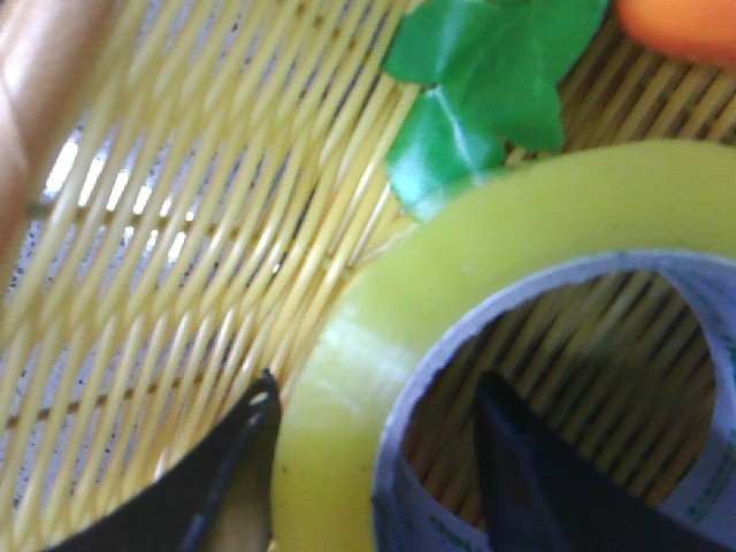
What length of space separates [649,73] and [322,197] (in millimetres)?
79

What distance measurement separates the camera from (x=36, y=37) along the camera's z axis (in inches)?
2.90

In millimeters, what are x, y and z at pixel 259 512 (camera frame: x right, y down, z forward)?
(-19, 41, 94)

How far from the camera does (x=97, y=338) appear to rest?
10.6cm

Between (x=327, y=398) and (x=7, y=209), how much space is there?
0.05 metres

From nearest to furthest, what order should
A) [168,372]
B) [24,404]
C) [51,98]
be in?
[51,98] < [24,404] < [168,372]

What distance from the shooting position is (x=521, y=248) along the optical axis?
82 millimetres

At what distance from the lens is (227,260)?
4.80 inches

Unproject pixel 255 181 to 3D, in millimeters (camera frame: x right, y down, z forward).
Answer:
(-25, -18, 119)

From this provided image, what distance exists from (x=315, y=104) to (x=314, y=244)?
32 mm

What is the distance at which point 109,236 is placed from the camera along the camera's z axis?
9.8 centimetres

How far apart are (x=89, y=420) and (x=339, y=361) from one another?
0.06 metres

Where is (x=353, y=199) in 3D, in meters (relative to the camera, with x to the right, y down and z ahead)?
(-0.004, -0.015, 0.132)

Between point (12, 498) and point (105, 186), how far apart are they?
0.06 m

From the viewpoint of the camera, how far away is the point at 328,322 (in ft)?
0.28

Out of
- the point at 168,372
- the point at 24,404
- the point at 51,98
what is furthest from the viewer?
the point at 168,372

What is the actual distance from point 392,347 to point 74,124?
2.24 inches

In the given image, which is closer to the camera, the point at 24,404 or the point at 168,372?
the point at 24,404

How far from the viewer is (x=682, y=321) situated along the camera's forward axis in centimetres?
13.4

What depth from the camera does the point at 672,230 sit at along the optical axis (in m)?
0.08

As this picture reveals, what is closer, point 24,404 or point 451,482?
point 24,404

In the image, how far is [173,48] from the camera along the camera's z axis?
88 millimetres

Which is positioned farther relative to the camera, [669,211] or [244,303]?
[244,303]
